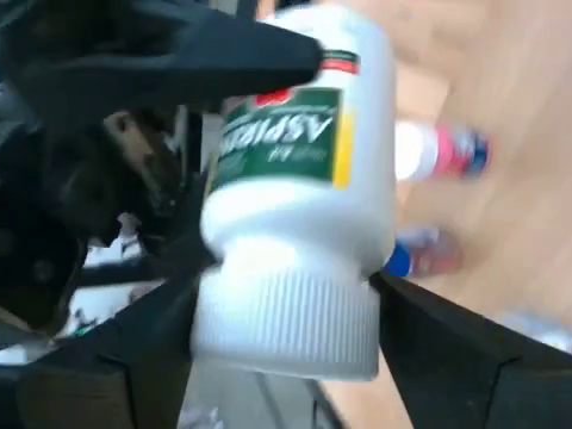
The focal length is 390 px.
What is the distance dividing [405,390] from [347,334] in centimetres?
2.1

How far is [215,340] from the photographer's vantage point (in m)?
0.081

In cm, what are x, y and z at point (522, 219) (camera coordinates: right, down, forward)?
(16.6, 0.4, 28.7)

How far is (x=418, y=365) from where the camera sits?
0.084 m

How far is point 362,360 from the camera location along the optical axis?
0.083 m

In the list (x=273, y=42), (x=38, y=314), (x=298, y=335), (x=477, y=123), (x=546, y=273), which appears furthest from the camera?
(x=477, y=123)

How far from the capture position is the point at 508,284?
297 mm

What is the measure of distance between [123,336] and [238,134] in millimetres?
55

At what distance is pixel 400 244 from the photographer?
0.985ft

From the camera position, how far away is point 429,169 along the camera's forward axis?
276 millimetres

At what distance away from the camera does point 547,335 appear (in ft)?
0.870

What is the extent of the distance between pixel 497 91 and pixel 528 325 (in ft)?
0.557

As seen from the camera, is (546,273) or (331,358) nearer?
(331,358)

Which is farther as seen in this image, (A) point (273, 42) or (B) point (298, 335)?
(A) point (273, 42)

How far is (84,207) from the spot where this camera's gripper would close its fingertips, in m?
0.087

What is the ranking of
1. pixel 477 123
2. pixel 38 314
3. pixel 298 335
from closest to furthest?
pixel 298 335 → pixel 38 314 → pixel 477 123

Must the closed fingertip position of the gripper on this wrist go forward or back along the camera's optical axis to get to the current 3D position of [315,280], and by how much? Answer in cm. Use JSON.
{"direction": "back", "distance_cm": 2.7}

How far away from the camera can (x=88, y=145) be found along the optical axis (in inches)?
5.39

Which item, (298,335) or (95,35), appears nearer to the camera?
(298,335)

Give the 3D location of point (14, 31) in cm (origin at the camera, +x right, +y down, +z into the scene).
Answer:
(-7.0, -4.7, 9.4)

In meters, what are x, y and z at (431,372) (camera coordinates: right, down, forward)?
(0.029, 0.031, 0.079)

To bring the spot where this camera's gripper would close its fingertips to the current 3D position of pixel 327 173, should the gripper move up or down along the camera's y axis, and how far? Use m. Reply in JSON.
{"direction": "up", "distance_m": 0.029}

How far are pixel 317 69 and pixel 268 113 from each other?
0.66 inches

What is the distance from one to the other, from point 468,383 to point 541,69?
0.914ft

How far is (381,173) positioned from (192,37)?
6.4 centimetres

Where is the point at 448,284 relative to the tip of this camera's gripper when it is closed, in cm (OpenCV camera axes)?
(13.6, 4.0, 23.2)

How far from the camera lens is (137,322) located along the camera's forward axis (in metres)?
0.071
